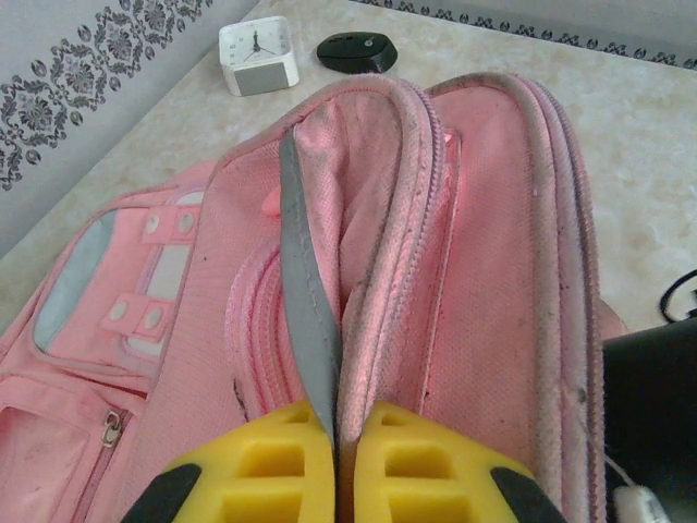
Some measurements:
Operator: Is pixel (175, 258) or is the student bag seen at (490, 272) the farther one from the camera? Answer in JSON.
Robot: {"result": "pixel (175, 258)"}
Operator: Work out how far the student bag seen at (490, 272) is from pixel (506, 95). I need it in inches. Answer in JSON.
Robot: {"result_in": 2.1}
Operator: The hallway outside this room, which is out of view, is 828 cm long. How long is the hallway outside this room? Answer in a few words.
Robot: 828 cm
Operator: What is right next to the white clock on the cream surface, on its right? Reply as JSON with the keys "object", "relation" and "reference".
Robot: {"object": "black computer mouse", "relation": "next to", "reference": "white clock"}
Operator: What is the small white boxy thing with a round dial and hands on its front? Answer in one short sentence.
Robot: It is a small white analog clock.
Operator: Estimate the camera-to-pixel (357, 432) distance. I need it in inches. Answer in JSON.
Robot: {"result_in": 3.0}
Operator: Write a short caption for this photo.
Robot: Yellow gripper at a pink backpack
